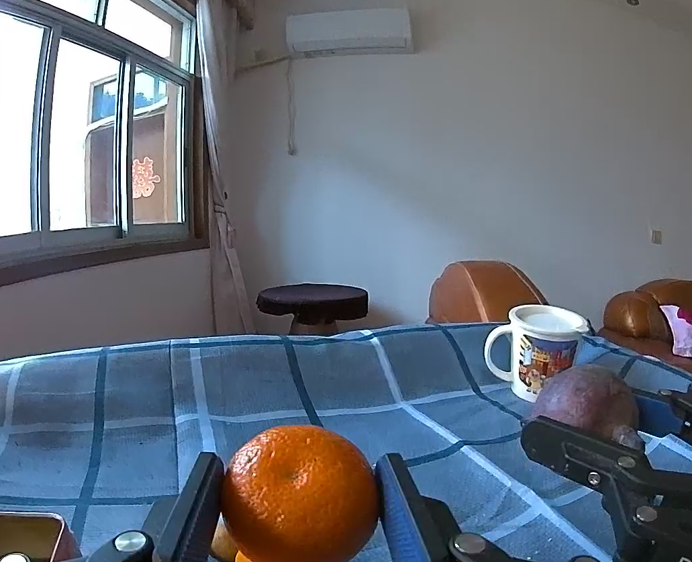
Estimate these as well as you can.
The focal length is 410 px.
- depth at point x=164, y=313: 1.93 metres
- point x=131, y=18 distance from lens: 1.65 metres
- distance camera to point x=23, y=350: 1.02 metres
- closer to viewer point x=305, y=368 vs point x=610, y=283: point x=305, y=368
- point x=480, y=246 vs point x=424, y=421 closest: point x=424, y=421
